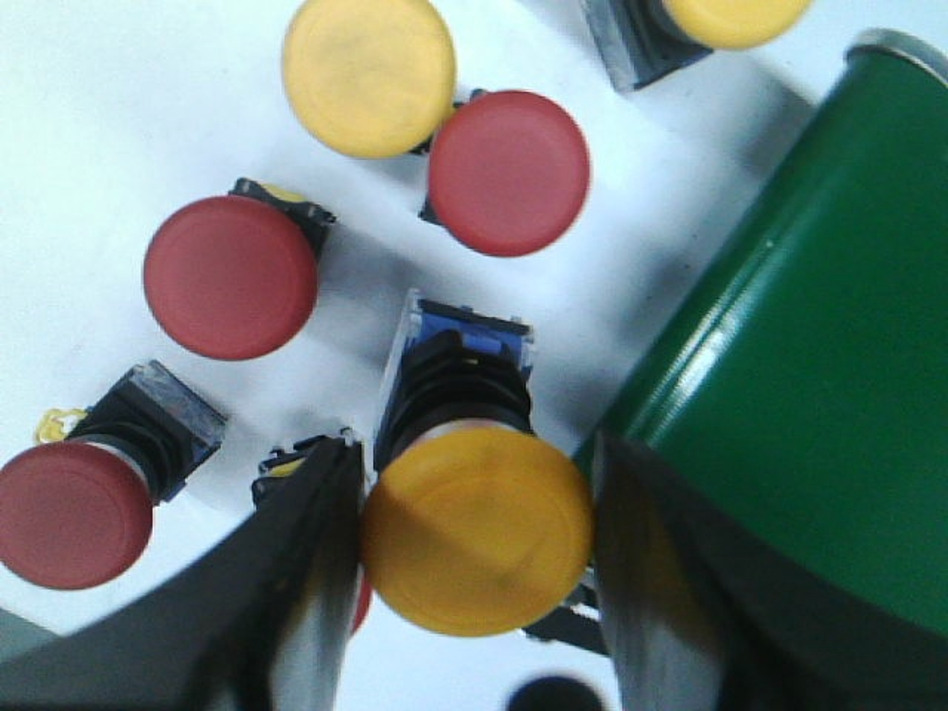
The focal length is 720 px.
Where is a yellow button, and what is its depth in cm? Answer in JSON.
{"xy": [366, 62], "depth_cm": 15.9}
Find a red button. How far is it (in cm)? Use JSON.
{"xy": [508, 178], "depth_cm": 16.7}
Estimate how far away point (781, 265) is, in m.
0.185
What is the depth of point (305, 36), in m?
0.157
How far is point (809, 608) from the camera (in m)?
0.071
